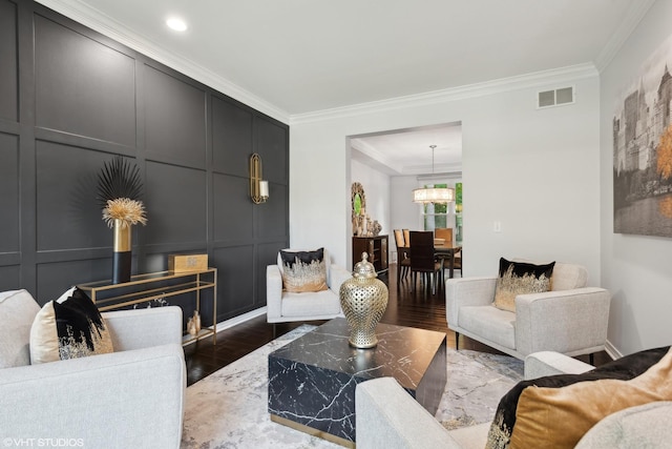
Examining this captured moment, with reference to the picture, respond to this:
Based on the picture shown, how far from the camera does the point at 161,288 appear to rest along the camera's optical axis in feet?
9.00

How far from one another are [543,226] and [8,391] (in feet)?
12.7

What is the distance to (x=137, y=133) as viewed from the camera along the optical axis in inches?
104

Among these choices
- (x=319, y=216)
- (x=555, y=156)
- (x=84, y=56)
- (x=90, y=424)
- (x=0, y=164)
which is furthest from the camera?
(x=319, y=216)

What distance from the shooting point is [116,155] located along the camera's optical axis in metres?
2.50

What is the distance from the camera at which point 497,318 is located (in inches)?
95.1

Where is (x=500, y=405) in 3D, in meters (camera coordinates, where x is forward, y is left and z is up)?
(0.69, -0.35, -0.38)

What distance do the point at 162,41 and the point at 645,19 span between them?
140 inches

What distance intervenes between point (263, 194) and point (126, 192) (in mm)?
1554

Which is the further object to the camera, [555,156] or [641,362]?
[555,156]

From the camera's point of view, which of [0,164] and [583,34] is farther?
[583,34]

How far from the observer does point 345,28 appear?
8.27 ft

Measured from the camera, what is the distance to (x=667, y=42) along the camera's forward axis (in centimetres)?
183

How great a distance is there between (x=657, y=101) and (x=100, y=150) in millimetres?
3651

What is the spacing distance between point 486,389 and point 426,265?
3.25 m

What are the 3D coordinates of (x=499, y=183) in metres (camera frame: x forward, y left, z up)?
(3.46, -1.73, 0.44)

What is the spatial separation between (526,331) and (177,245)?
9.38 ft

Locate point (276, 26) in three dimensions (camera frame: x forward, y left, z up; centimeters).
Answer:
(250, 45, 151)

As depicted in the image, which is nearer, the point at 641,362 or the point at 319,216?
the point at 641,362

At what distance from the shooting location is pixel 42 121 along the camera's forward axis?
2.09m

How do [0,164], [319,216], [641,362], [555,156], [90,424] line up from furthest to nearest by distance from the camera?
1. [319,216]
2. [555,156]
3. [0,164]
4. [90,424]
5. [641,362]

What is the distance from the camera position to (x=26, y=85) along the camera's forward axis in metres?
2.01

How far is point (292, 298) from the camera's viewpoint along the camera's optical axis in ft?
10.2
